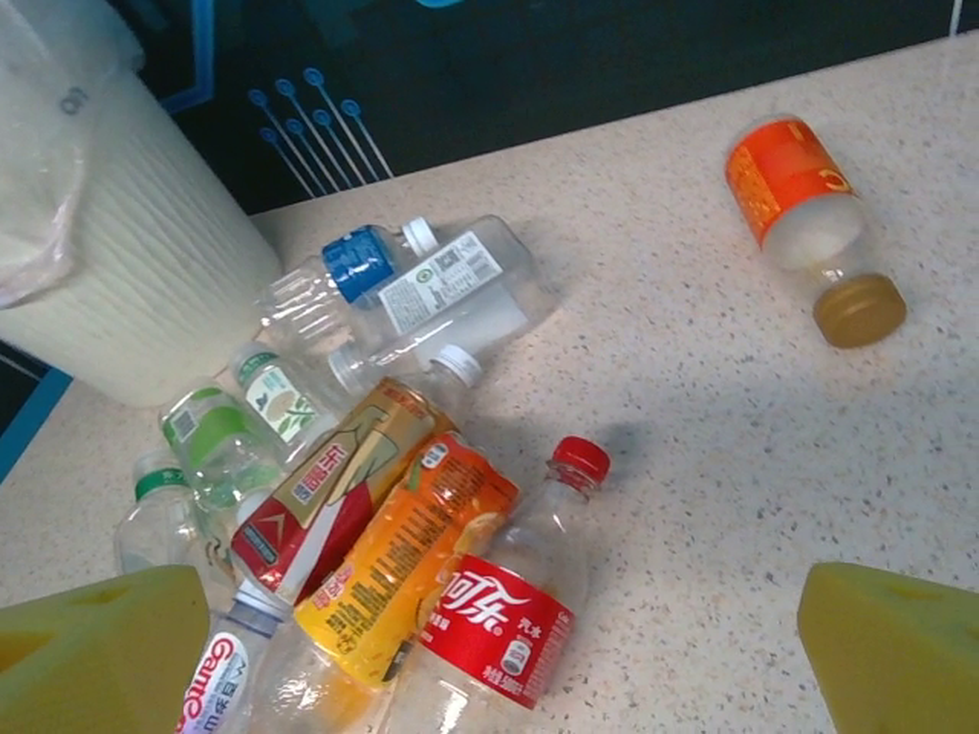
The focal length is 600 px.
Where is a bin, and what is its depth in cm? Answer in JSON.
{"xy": [115, 260], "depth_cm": 45.6}
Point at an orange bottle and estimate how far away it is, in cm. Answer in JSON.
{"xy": [401, 565], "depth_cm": 29.9}
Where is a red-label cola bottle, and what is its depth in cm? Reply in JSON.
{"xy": [513, 604], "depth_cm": 26.1}
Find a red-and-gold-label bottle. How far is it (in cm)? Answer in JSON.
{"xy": [325, 493], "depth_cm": 33.5}
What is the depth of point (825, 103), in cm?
45.3
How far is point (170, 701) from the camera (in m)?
0.084
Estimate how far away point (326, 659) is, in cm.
28.5
